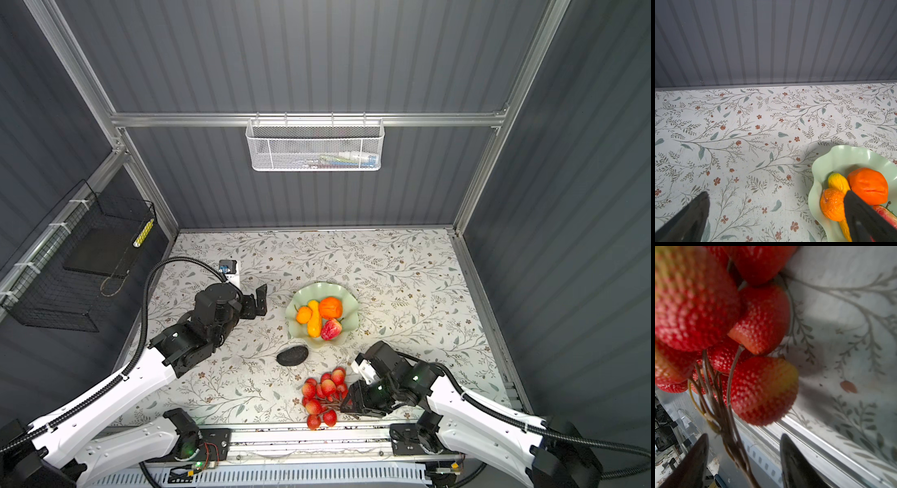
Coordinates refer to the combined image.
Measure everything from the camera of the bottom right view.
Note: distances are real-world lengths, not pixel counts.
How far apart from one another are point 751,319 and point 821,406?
76 mm

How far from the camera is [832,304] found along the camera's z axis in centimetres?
7.7

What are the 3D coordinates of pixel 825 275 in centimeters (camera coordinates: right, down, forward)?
(2.3, -4.2, 7.3)

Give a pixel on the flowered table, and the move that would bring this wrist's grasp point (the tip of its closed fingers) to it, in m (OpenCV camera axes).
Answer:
(872, 351), offset (0.068, -0.056, -0.014)

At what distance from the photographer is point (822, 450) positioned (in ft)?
0.413

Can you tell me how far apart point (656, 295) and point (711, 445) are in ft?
1.300

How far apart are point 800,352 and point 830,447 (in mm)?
76

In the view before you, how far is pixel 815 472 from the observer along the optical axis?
69 millimetres

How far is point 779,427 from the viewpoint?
14.5cm

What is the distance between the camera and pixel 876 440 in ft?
0.321

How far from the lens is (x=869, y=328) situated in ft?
0.245

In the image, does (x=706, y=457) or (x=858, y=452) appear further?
(x=858, y=452)

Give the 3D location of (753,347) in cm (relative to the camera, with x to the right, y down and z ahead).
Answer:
(-1.3, -1.0, 7.2)

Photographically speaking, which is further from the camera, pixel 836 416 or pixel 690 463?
pixel 836 416

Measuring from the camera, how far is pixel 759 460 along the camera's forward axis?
8.01 inches

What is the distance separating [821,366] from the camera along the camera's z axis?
9.4cm

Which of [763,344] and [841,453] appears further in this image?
[841,453]
